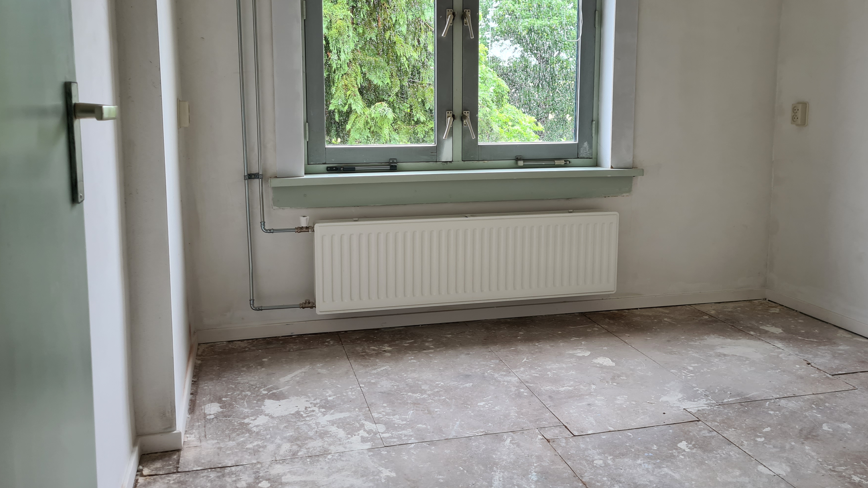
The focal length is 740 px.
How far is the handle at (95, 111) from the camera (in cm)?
105.7
